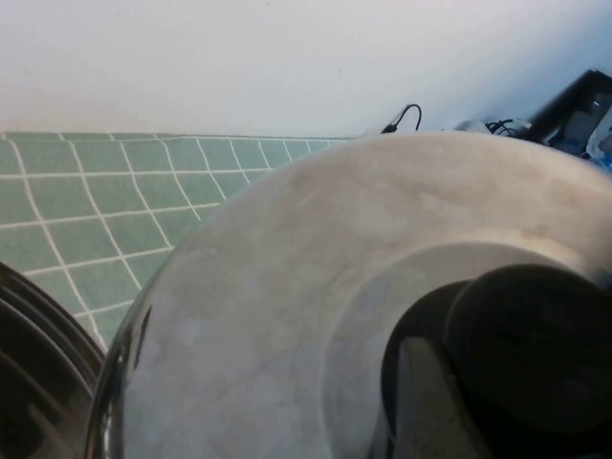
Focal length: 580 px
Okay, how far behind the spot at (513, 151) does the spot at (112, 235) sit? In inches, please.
12.7

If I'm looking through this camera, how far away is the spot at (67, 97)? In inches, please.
17.8

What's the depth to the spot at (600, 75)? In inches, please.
47.0

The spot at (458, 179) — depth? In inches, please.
6.7

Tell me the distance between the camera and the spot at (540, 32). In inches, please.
32.4

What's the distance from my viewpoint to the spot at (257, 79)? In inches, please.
22.0

